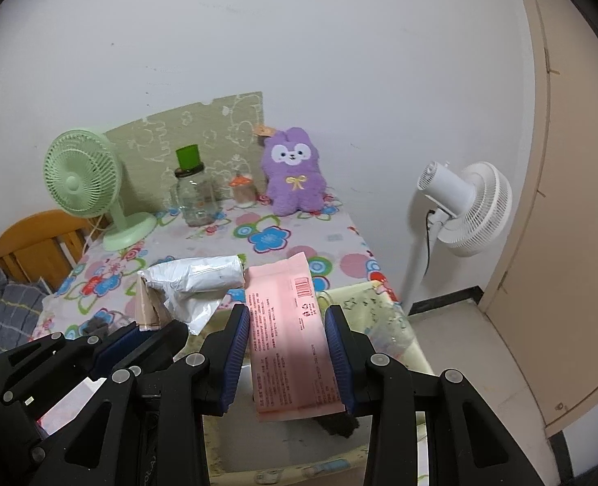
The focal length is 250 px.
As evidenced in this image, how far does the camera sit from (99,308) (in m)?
0.344

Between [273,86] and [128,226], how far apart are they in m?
0.518

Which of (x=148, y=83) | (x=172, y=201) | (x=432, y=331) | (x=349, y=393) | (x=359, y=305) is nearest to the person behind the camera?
(x=349, y=393)

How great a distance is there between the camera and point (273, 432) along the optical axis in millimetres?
193

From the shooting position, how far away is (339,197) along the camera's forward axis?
28.61 inches

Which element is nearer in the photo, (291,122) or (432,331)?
(291,122)

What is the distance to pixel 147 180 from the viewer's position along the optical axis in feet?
1.995

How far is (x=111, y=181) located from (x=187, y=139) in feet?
0.787

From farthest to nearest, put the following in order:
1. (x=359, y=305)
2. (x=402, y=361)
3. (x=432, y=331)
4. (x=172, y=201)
(x=432, y=331) > (x=172, y=201) > (x=359, y=305) > (x=402, y=361)

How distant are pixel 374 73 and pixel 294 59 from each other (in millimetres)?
215

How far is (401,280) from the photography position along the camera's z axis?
96.2cm

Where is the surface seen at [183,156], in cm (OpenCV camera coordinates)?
(-24.4, -18.8, 47.5)

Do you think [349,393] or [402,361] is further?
[402,361]

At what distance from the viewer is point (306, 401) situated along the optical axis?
93 mm

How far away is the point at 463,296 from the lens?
1.155 metres

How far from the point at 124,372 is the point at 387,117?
74.1 centimetres

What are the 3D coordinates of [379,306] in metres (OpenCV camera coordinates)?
(0.077, 0.060, 0.223)

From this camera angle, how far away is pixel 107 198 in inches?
16.73

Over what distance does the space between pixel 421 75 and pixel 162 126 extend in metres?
0.728

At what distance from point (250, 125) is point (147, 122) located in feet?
0.934

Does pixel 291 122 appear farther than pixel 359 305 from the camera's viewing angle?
Yes

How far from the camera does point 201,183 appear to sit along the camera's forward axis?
517 millimetres

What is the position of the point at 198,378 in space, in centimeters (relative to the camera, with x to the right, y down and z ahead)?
(-3.2, 4.4, 6.8)
